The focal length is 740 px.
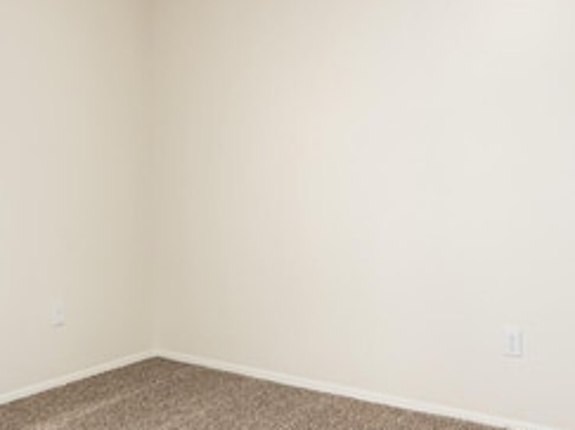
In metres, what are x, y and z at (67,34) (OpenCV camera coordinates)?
(-1.19, -0.98, 3.86)

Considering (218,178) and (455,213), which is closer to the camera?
(455,213)

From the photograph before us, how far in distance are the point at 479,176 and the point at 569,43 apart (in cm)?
67

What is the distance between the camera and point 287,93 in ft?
12.8

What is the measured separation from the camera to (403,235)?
11.8ft

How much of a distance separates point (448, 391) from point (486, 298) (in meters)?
0.48

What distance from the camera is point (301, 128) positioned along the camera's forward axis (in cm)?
387

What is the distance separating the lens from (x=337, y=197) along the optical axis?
12.4 feet

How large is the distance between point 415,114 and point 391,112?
12 centimetres

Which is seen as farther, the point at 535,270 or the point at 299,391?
the point at 299,391

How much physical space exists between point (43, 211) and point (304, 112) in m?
1.46

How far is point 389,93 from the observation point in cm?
359

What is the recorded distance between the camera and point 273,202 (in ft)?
13.1

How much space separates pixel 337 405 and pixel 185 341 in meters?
1.14

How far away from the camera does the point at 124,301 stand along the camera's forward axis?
431cm

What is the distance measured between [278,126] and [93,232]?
1.20m

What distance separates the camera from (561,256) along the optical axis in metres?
3.22

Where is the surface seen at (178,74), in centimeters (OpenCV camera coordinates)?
(-65, -84, 431)

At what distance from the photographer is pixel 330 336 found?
3.85 meters

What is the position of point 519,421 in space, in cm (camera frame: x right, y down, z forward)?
(100, 90, 336)
